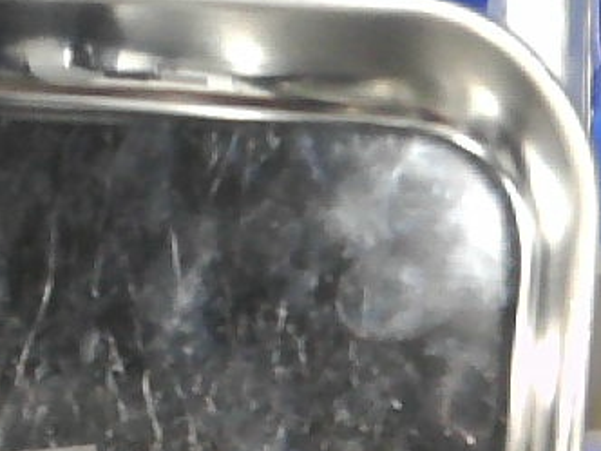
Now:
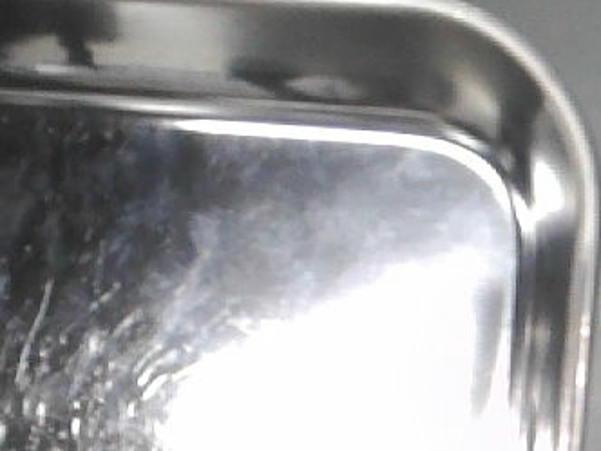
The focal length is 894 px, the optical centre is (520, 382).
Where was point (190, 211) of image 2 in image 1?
[190, 212]
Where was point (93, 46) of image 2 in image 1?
[95, 46]
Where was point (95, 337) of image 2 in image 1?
[94, 339]
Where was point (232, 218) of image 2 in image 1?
[231, 219]
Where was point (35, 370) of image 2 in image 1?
[34, 372]
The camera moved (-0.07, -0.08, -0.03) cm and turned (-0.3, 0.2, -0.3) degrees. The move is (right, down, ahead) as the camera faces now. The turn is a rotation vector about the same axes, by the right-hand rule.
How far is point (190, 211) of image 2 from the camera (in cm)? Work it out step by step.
Same point in image 1: (190, 212)
Lens distortion: small
Corrected for the turn = (190, 212) rotated by (0.3, -0.2, 0.3) degrees = (187, 205)
Shift in y = 205 − 211 = -6 px, too small to triangulate
Estimated depth ≈ 13.4 cm
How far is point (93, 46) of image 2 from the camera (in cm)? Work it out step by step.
Same point in image 1: (95, 46)
Lens distortion: small
Corrected for the turn = (95, 46) rotated by (0.3, -0.2, 0.3) degrees = (92, 38)
Shift in y = 38 − 46 = -8 px, too small to triangulate
Estimated depth ≈ 13.3 cm
